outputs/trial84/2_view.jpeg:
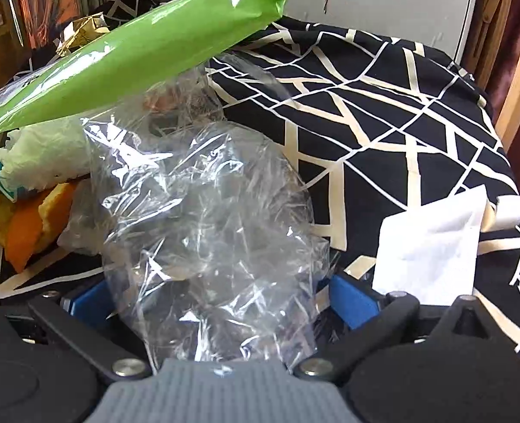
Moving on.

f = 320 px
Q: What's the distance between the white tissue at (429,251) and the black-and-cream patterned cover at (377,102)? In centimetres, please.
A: 17.7 cm
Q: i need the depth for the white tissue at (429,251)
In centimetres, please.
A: 14.7 cm
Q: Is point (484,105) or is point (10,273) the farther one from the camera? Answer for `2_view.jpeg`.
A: Point (484,105)
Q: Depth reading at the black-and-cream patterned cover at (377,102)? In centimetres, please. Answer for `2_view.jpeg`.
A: 27.5 cm
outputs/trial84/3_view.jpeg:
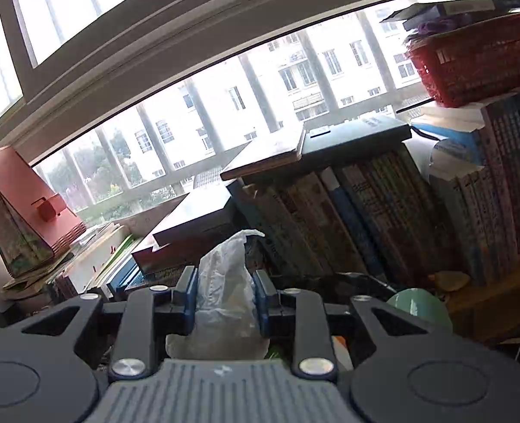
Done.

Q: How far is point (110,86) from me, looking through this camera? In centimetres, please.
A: 47.2 cm
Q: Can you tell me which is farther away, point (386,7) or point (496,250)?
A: Point (386,7)
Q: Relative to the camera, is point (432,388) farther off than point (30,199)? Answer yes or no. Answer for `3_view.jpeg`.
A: No
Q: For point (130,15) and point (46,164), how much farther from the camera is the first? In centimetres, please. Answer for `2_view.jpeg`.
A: 25.3 cm
